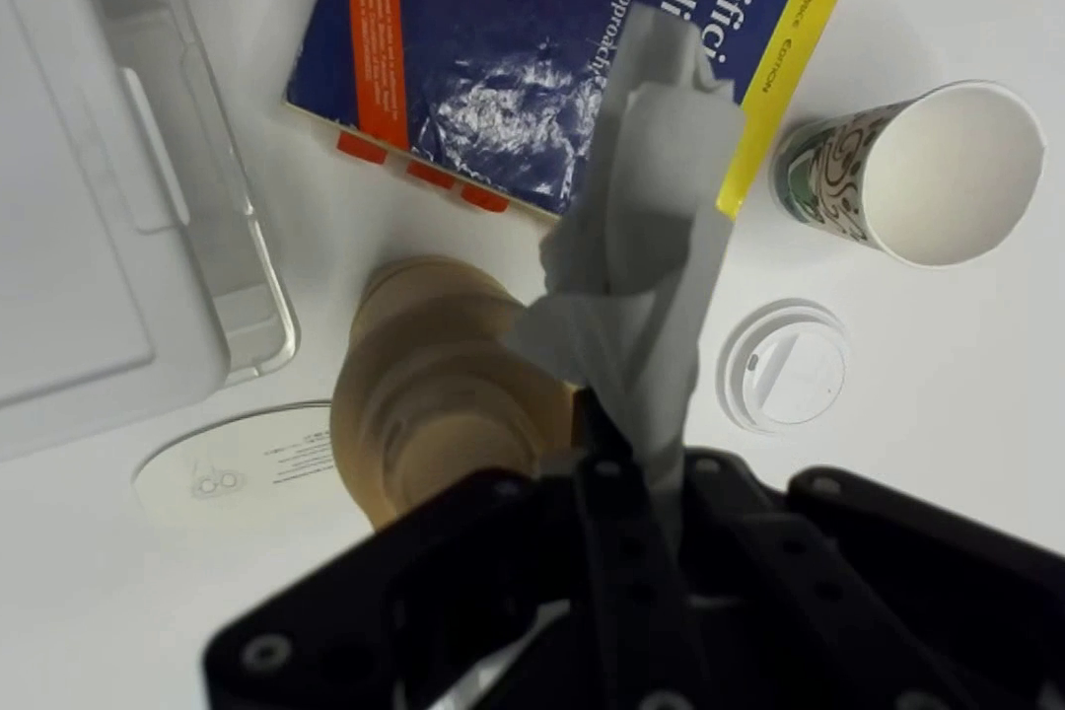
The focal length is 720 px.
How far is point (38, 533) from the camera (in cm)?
43.7
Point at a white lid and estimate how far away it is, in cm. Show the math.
Position in the image: (784, 363)
Opposite edges: (718, 387), (847, 344)
Span in the image = √((847 − 718)² + (387 − 344)²) = 136 px
True span ≈ 8.3 cm
Depth = focal length × true span ÷ span in the image = 720 × 8.3 ÷ 136 = 43.9 cm
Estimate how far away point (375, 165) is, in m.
0.402
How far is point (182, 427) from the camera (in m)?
0.428
